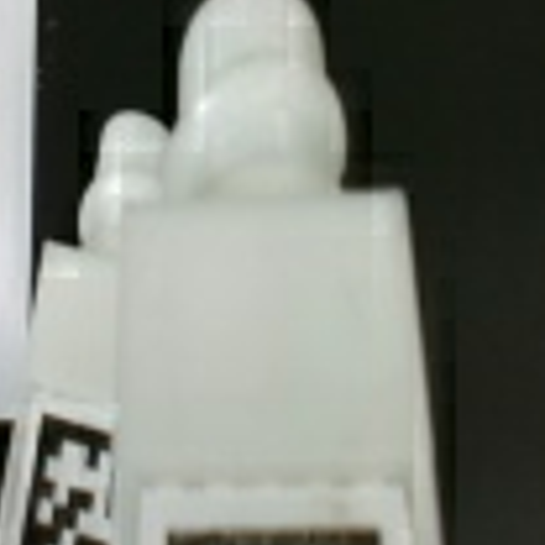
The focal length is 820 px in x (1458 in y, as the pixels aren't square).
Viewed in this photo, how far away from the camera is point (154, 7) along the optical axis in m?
0.225

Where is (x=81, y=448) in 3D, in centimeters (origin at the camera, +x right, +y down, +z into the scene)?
(-3.7, 1.9, 15.7)

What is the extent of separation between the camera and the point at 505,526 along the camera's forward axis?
0.633ft

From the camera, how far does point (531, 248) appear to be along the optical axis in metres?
0.215

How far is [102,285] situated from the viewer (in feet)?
0.548

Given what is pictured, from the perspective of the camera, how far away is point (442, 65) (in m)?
0.229

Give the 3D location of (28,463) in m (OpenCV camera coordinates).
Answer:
(-0.047, 0.021, 0.155)

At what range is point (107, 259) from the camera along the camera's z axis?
0.557 ft

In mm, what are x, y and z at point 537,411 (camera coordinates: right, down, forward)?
(63, 19, 202)

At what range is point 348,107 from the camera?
0.222 meters

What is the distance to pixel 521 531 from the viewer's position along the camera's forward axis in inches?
7.61

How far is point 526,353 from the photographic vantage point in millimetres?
206

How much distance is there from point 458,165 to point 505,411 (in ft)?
0.130

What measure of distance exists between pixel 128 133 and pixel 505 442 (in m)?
0.097
